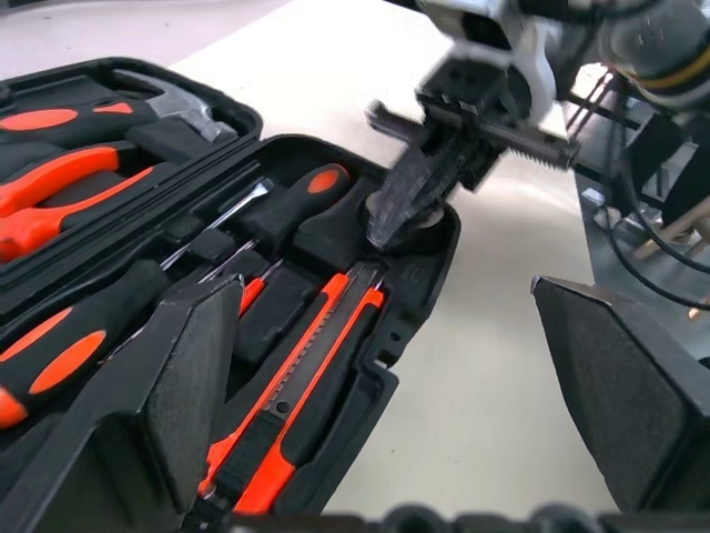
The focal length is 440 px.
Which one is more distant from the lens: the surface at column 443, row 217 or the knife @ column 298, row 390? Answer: the surface at column 443, row 217
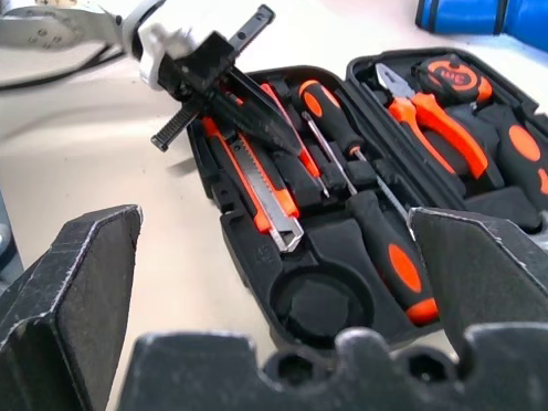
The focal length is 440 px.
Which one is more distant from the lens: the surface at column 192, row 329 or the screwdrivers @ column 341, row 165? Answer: the screwdrivers @ column 341, row 165
